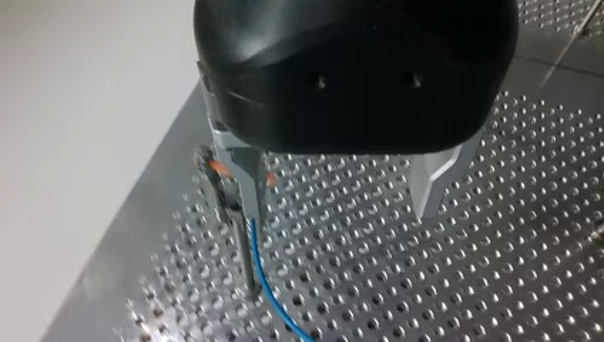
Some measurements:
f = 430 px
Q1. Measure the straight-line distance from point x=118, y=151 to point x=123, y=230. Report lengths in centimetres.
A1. 8.7 centimetres

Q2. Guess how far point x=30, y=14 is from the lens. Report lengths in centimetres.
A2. 52.0 centimetres

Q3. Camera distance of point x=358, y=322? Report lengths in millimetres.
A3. 335 millimetres

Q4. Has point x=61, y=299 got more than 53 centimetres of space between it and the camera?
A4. no

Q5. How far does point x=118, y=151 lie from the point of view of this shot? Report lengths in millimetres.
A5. 416 millimetres

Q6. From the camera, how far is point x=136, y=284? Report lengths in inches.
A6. 13.6 inches

